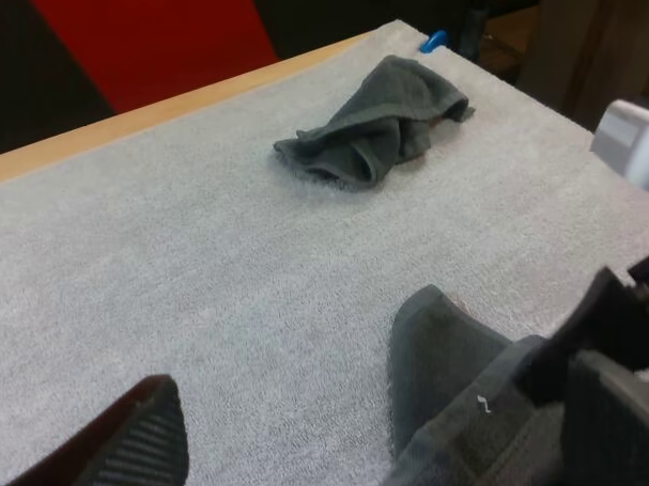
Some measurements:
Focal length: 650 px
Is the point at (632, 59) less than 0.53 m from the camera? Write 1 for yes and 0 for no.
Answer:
0
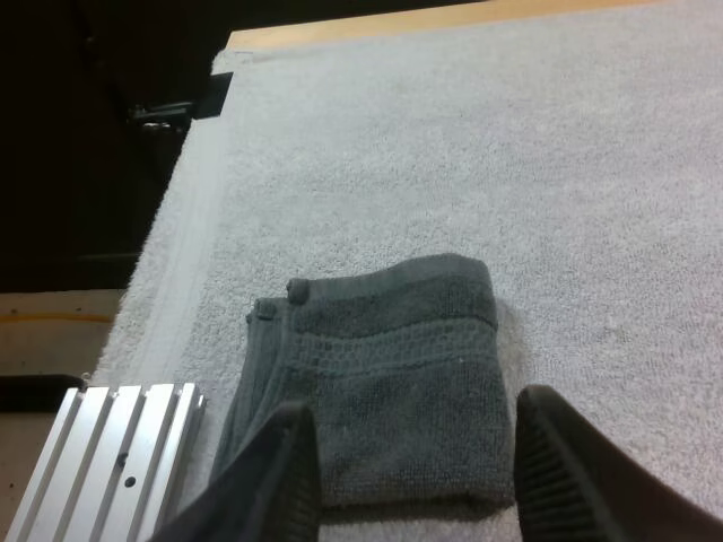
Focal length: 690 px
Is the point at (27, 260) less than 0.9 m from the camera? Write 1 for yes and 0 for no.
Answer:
0
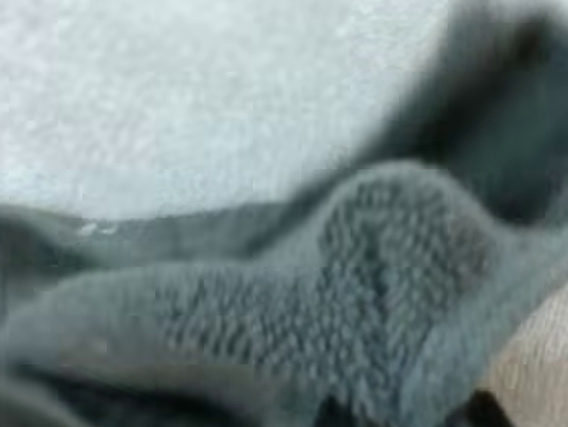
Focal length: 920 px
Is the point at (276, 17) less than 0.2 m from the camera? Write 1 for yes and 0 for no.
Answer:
0
